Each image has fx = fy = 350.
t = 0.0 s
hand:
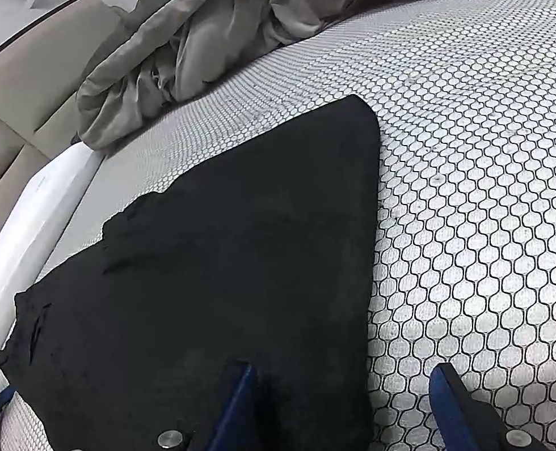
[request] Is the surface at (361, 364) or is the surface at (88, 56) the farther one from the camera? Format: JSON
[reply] {"estimate": "surface at (88, 56)"}
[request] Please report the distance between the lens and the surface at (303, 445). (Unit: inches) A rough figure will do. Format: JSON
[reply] {"estimate_in": 4}
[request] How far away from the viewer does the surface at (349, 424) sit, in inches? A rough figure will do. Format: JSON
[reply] {"estimate_in": 5}
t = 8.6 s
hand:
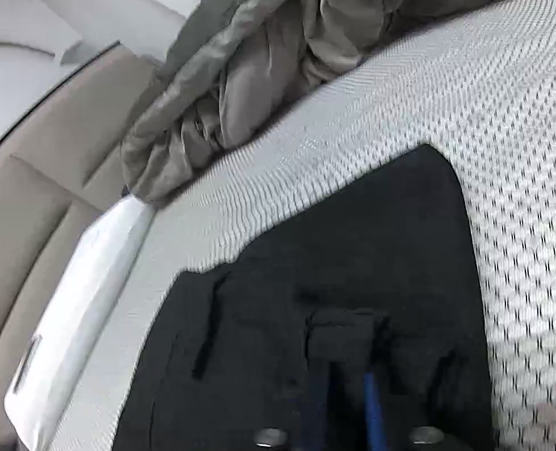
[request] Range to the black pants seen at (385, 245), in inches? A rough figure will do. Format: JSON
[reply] {"estimate_in": 9}
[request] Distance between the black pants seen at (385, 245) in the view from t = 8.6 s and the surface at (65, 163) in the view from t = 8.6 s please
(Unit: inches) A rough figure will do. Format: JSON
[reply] {"estimate_in": 59}
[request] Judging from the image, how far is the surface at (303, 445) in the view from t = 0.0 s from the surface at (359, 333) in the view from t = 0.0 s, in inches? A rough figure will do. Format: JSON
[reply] {"estimate_in": 2}
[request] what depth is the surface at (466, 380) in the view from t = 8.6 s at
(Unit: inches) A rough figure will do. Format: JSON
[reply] {"estimate_in": 5}
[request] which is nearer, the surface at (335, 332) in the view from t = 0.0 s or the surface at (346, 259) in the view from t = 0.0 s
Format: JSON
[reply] {"estimate": "surface at (335, 332) in the view from t = 0.0 s"}
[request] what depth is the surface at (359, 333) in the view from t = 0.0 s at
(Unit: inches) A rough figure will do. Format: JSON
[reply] {"estimate_in": 6}
